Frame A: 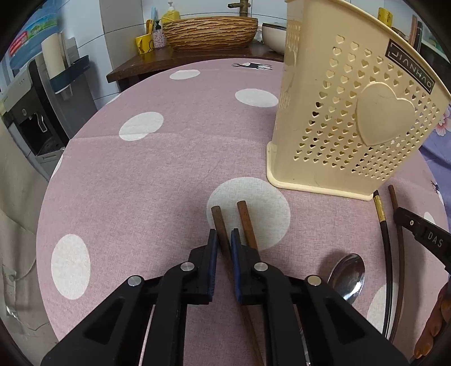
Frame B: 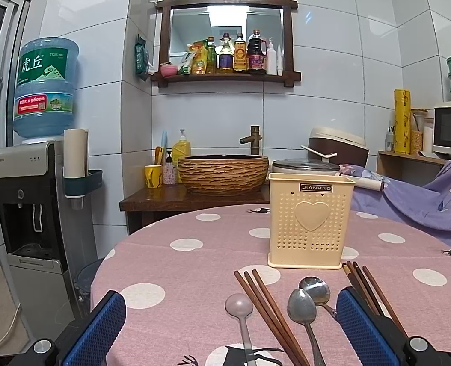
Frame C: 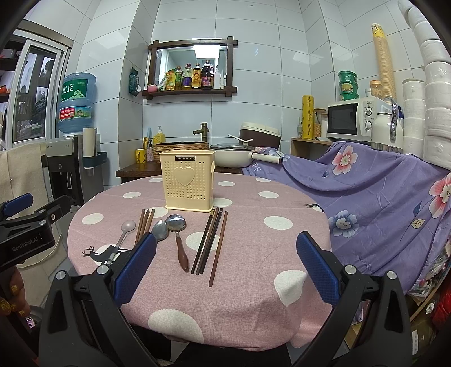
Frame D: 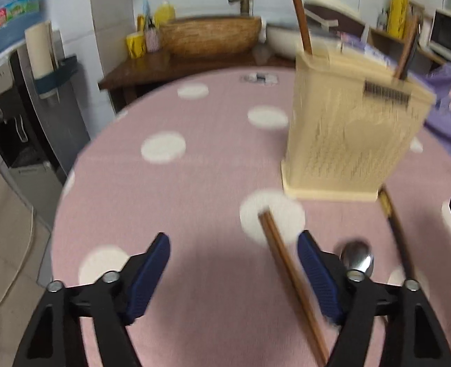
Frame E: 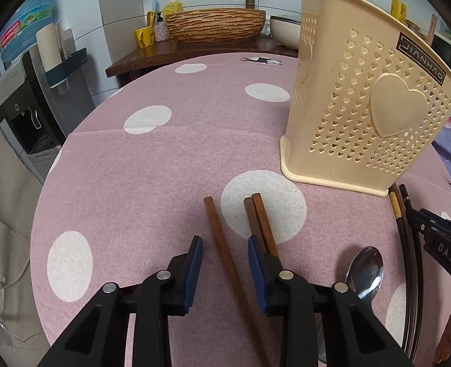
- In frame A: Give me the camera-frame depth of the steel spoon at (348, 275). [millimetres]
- Around 88 millimetres.
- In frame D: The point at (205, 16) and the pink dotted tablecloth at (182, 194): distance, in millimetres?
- Roughly 899 millimetres in a straight line.
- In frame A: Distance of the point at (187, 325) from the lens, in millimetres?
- Estimated at 92 millimetres.
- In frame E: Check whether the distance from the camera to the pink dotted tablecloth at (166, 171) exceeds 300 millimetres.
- No.
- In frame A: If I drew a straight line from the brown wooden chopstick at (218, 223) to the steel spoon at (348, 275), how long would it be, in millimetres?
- Looks like 109 millimetres.
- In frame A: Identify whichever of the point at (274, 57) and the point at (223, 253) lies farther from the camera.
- The point at (274, 57) is more distant.
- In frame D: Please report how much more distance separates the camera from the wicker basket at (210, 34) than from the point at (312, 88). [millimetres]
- Something like 395 millimetres.
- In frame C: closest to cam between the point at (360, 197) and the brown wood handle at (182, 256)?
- The brown wood handle at (182, 256) sits closer.
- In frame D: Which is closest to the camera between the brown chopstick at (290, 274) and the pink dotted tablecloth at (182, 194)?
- That's the brown chopstick.
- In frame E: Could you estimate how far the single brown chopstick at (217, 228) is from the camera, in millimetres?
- I'd say 133 millimetres.
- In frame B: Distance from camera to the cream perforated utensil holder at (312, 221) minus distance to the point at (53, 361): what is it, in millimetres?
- 353 millimetres more distance.
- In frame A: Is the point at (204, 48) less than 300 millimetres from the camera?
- No.
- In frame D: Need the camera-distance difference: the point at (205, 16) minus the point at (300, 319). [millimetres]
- Roughly 588 millimetres farther from the camera.
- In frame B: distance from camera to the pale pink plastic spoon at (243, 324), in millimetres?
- That's 283 millimetres.
